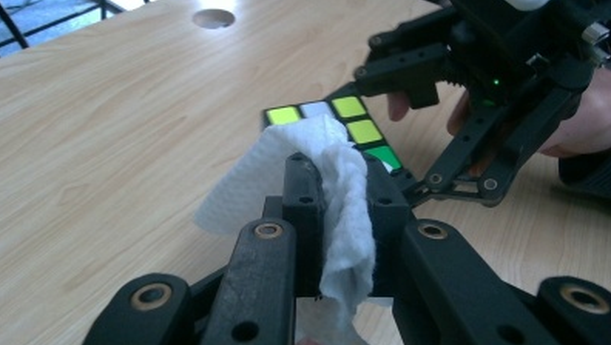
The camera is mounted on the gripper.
**Question:** distance camera the crumpled white wipe @ column 335, row 187
No need to be exact. Reply in plain English.
**Answer:** It's 9 cm away.

**Question:** Is the surface at column 443, row 191 further back in the scene than the surface at column 37, row 16? (yes/no)
**Answer:** No.

**Question:** Tell me the distance from the camera to the surface at column 536, row 10. No need to be exact. Reply in plain English.
**Answer:** Around 13 cm.

**Question:** What depth would a depth sensor at the camera report for the surface at column 366, row 13? No need to be exact. Reply in plain English.
**Answer:** The camera is 44 cm from the surface at column 366, row 13.

